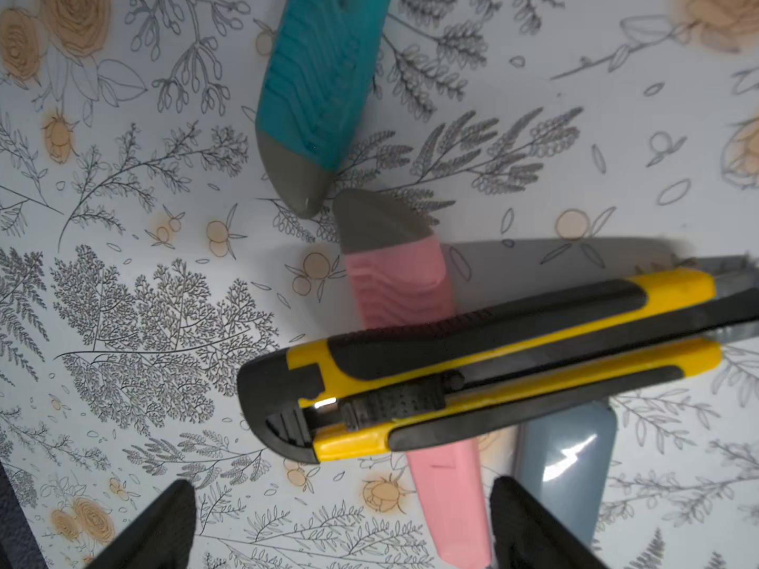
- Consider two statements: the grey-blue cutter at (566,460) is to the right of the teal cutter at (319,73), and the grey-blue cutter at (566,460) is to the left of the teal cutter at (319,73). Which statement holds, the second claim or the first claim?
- The first claim.
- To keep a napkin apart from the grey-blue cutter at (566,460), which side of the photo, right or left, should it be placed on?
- Left.
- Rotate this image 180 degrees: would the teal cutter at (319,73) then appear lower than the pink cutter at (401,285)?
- Yes.
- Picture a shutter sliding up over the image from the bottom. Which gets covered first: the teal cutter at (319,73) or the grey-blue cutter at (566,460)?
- The grey-blue cutter.
